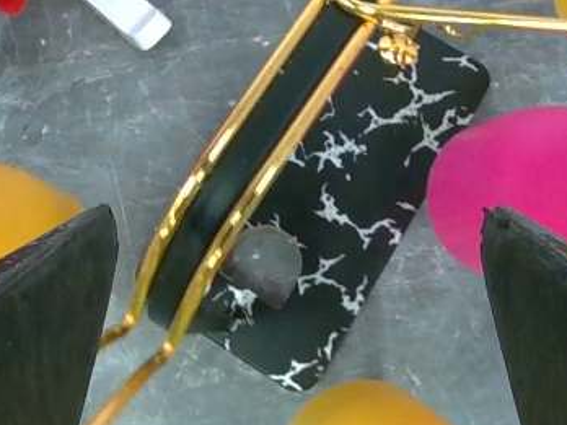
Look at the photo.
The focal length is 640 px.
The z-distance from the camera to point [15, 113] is 47 centimetres.
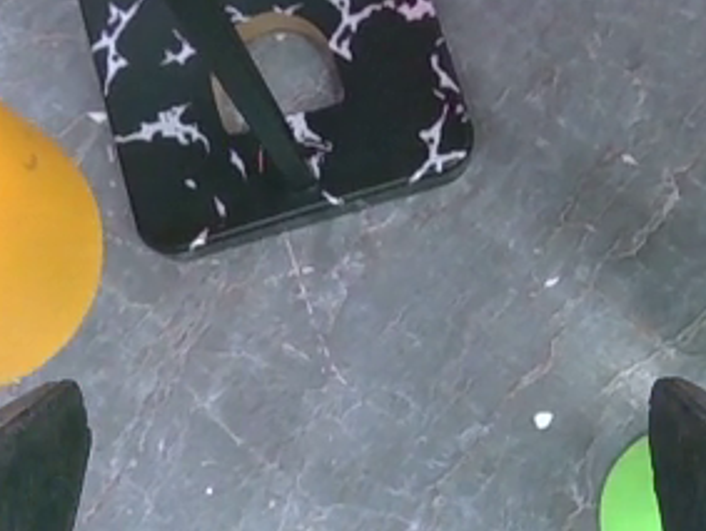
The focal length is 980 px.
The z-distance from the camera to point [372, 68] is 39 centimetres.
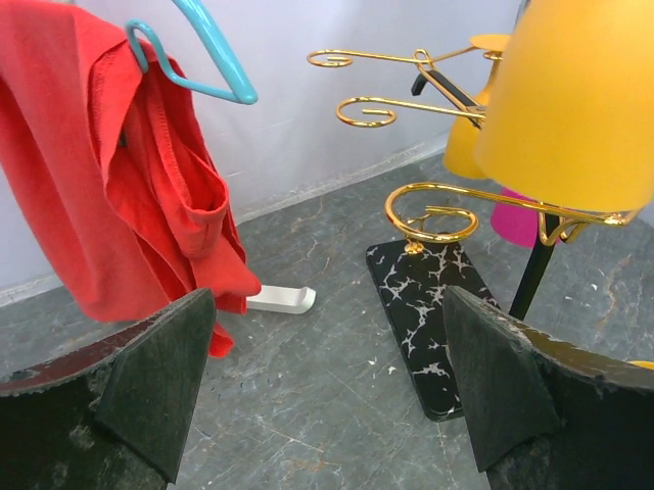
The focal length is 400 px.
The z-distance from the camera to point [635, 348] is 48 centimetres.
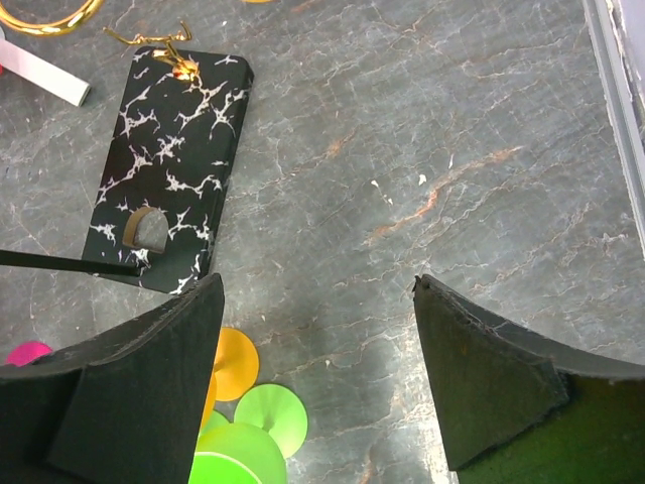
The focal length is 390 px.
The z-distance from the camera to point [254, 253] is 41 centimetres.
